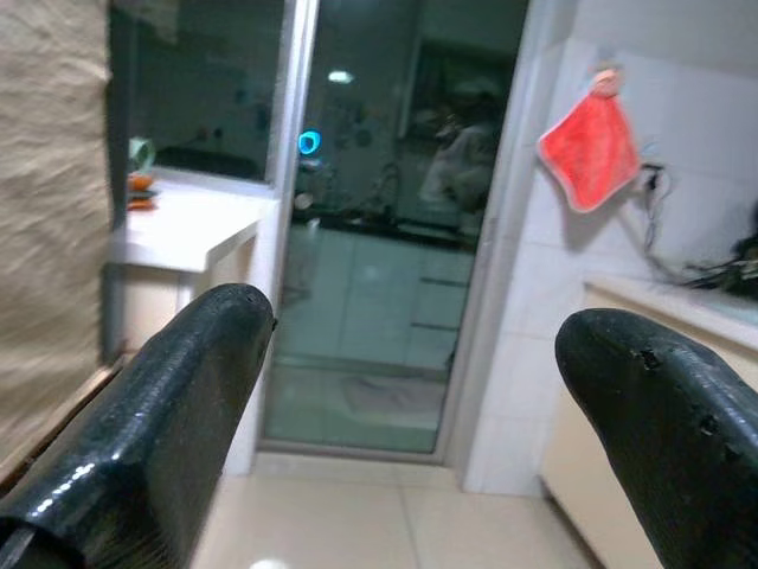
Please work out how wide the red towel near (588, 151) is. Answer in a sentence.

Width-wise, the red towel near (588, 151) comes in at 20.5 cm.

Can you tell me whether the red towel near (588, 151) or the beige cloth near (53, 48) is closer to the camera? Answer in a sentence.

Of the red towel near (588, 151) and the beige cloth near (53, 48), the shallower in depth is the beige cloth.

